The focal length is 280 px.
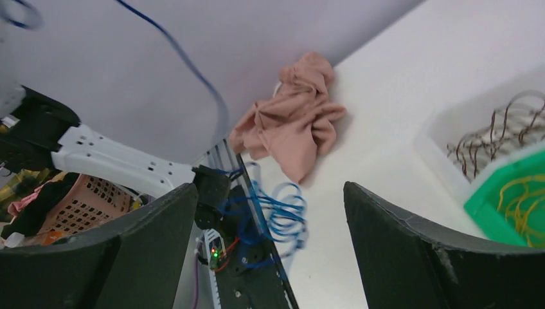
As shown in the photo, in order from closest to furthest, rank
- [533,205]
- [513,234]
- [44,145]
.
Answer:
1. [513,234]
2. [533,205]
3. [44,145]

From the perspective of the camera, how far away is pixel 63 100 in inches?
24.22

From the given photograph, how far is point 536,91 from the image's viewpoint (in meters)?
0.362

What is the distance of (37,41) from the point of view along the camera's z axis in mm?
545

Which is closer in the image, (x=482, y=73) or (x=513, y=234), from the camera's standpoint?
(x=513, y=234)

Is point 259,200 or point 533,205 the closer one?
point 533,205

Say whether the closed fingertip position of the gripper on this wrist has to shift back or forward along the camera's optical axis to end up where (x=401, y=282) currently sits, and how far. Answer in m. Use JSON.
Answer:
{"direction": "back", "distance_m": 0.066}

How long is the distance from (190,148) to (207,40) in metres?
0.294

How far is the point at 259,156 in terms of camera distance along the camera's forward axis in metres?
0.647

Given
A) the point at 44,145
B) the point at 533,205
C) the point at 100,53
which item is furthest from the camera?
the point at 100,53

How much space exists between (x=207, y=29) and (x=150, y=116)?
0.834 feet

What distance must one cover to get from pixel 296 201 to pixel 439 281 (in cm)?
45.5

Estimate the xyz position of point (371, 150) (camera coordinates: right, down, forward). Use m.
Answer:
(0.180, -0.009, 0.498)

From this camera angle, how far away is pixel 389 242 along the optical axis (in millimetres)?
91

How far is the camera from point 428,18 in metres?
0.643

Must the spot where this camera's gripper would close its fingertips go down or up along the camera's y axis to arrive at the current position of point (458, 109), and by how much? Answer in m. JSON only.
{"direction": "up", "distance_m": 0.079}

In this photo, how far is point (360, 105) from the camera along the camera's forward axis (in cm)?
58.3

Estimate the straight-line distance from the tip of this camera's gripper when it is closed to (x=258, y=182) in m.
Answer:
0.456

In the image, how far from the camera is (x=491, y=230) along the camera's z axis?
298 millimetres

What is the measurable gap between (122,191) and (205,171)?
0.514m

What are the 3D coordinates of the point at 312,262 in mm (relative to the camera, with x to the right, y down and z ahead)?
(63, 164, 424)

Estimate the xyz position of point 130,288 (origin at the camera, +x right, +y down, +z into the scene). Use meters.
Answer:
(-0.041, 0.039, 0.081)

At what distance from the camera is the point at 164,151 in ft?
2.500

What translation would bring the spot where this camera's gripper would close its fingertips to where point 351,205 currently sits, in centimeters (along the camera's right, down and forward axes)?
(4.1, 0.7, -1.4)

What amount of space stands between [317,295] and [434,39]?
1.852ft

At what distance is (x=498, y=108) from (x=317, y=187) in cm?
29.0

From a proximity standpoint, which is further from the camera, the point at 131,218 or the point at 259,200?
the point at 259,200
